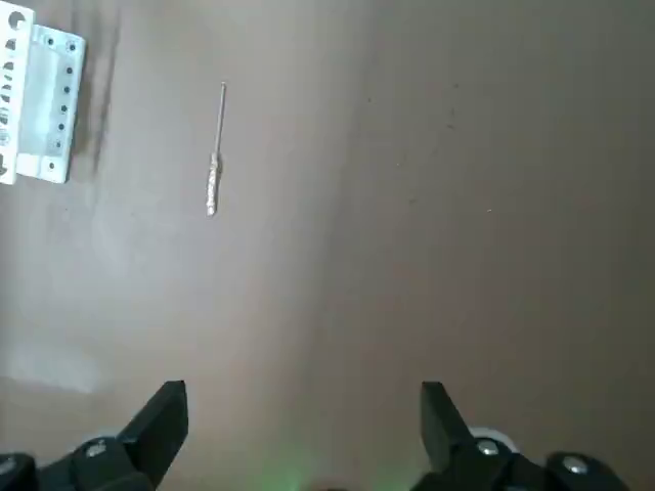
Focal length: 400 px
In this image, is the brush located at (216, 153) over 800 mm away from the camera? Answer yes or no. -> no
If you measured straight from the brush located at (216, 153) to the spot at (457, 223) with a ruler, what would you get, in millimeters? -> 370 mm
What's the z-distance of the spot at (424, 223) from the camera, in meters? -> 0.580 m
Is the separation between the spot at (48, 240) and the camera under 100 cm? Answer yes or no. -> yes
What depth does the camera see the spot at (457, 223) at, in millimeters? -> 576 mm
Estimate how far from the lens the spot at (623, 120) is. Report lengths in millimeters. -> 538 mm
